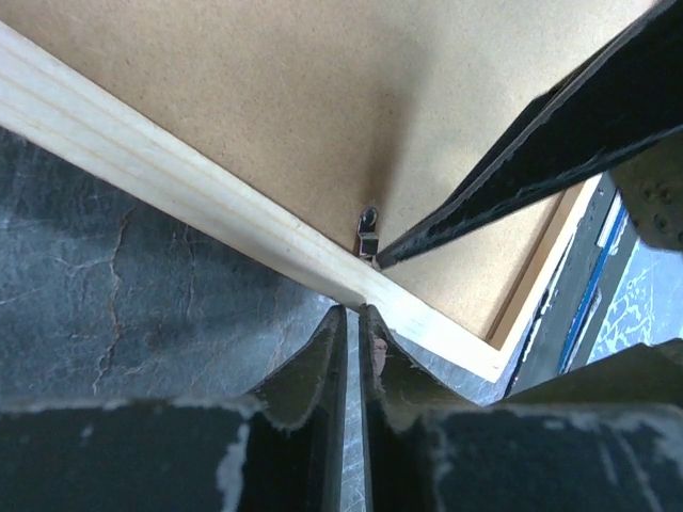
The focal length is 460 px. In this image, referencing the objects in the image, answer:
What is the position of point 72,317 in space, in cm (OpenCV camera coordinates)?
(-6.4, 1.5, 11.1)

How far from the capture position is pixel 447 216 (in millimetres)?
122

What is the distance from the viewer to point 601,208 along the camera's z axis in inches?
11.99

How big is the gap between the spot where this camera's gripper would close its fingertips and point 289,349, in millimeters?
27

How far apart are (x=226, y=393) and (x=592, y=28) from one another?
21.8 cm

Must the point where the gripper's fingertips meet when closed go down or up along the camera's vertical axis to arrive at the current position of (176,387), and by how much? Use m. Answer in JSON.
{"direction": "down", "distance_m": 0.019}

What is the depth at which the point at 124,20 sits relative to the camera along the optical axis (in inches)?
3.59

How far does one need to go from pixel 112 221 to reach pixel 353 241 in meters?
0.069

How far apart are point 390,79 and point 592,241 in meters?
0.239

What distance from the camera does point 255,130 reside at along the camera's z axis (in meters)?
0.116

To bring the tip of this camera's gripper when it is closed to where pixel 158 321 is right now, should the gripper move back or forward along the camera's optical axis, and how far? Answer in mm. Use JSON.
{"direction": "back", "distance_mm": 23}

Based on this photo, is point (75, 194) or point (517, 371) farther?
point (517, 371)

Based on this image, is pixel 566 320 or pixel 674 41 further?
pixel 566 320

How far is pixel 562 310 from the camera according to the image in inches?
12.25

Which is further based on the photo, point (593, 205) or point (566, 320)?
point (566, 320)

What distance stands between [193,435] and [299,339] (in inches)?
5.11

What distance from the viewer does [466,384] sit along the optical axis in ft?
0.829

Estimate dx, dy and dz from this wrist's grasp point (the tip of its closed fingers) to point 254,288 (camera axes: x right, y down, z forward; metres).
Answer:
(-0.030, -0.009, -0.007)

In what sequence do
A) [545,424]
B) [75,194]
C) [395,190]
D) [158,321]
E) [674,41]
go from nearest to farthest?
1. [545,424]
2. [674,41]
3. [75,194]
4. [158,321]
5. [395,190]

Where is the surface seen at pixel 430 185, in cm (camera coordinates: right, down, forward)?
(3.2, -2.5, 16.4)

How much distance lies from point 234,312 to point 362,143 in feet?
0.209

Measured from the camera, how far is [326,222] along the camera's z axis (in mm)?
139

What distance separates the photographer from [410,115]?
0.485ft

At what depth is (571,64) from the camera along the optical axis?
201mm

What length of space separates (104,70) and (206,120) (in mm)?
22

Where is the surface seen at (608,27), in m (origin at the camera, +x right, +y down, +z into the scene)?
(0.127, -0.109, 0.213)

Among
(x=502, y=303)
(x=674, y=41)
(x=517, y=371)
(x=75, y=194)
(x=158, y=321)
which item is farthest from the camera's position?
(x=517, y=371)
